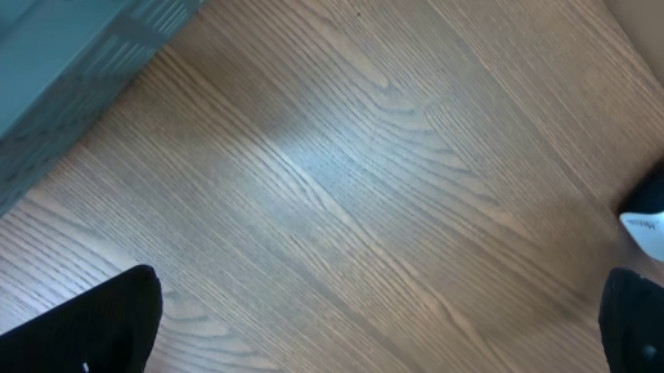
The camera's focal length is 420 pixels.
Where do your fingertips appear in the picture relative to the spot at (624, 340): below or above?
The fingertips appear above the spot at (624, 340) in the picture.
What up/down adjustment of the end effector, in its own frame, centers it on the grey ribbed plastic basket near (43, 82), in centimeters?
In the gripper's frame, the vertical correction needed to align with the grey ribbed plastic basket near (43, 82) is 2.2 centimeters up.
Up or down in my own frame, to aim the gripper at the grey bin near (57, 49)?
To aim directly at the grey bin near (57, 49), the end effector must shift, in its own frame, up.
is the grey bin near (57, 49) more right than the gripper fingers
no
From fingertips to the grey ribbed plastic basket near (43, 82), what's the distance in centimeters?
About 15.5 centimeters from the grey ribbed plastic basket near (43, 82).
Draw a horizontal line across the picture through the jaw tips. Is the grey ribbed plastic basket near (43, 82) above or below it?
The grey ribbed plastic basket near (43, 82) appears above the jaw tips in the picture.
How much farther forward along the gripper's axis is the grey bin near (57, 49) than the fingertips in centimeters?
About 9.0 centimeters.
